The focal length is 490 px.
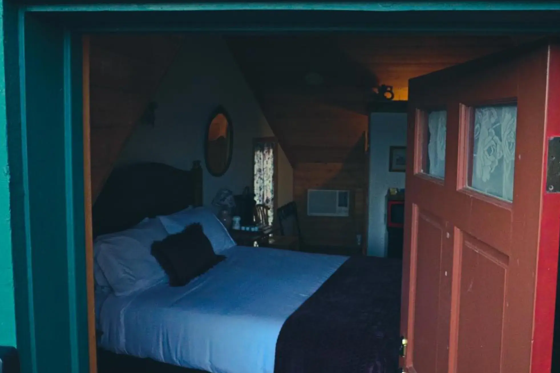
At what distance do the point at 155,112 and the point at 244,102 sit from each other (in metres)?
2.10

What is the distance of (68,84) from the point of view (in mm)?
1132

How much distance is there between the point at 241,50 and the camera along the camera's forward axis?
5.46 meters

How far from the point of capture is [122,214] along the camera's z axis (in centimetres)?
377

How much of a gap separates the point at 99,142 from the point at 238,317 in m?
1.36

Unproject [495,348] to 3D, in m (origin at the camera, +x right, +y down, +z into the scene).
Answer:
(0.51, 0.38, 1.14)

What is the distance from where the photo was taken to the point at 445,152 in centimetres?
147

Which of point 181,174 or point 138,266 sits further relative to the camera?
point 181,174

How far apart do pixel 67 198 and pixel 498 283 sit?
40.3 inches

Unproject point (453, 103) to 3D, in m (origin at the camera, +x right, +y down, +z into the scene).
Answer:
(0.51, -0.24, 1.40)

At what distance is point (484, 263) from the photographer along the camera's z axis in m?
1.19

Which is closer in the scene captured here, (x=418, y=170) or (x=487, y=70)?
(x=487, y=70)

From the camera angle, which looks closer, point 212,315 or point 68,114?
point 68,114

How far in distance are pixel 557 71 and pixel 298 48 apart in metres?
4.52

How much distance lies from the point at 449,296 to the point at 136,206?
2.97 m

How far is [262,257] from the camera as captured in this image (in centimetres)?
423

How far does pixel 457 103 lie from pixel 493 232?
1.40 ft

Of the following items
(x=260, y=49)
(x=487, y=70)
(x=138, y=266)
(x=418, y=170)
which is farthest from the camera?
(x=260, y=49)

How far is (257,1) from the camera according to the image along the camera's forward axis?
0.91m

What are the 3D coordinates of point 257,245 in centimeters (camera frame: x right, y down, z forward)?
(-23, 62, 525)

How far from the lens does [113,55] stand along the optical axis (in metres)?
2.24

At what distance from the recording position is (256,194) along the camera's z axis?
22.4 ft

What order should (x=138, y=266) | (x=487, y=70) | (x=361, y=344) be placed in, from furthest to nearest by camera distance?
(x=138, y=266) → (x=361, y=344) → (x=487, y=70)
